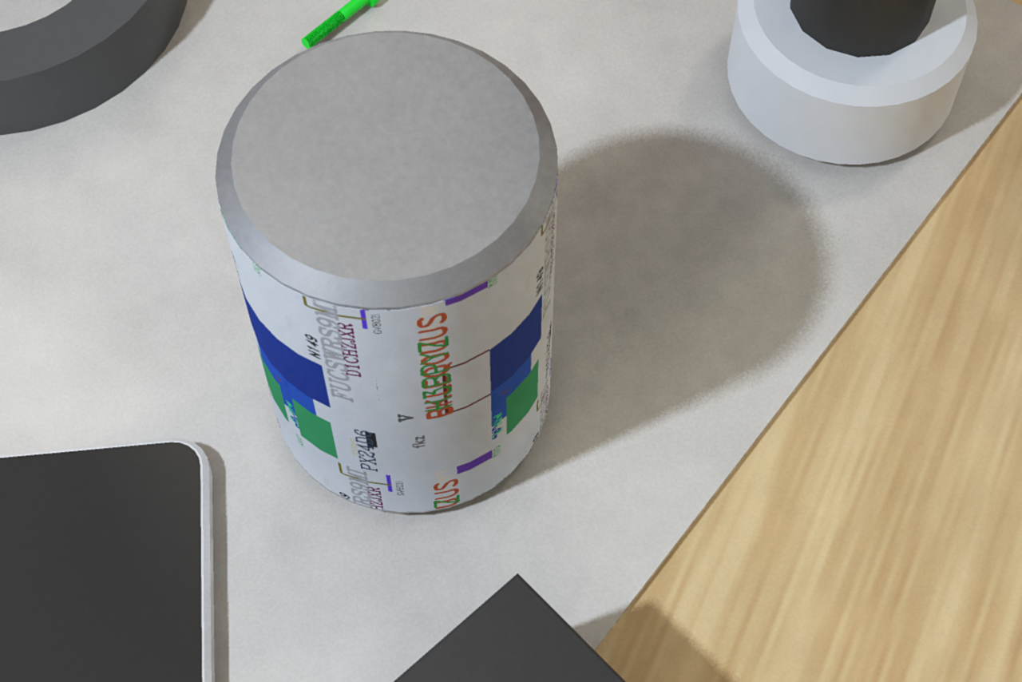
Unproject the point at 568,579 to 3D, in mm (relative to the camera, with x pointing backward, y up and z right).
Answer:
(-417, -61, 15)

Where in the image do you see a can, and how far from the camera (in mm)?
[397,263], 334 mm

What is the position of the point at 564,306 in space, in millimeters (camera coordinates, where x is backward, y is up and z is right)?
(-458, 10, 15)

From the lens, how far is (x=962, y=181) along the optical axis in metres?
0.482

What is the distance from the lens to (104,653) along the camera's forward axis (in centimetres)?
39.8

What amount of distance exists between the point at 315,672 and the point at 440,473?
0.058 meters

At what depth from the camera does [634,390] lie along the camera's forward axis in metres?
0.444

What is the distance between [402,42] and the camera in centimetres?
36.4

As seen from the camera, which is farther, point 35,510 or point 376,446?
point 35,510

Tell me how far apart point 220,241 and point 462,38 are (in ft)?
0.335

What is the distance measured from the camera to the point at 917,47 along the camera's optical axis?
1.508ft

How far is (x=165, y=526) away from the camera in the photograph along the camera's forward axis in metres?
0.415

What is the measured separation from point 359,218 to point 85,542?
5.14 inches

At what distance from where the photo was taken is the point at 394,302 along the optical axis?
0.333 m

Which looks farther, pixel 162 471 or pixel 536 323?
pixel 162 471

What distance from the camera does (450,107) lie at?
35.4cm

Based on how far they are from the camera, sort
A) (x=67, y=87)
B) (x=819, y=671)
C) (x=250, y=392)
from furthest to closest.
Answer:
(x=67, y=87) > (x=250, y=392) > (x=819, y=671)

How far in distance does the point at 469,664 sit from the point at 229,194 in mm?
113
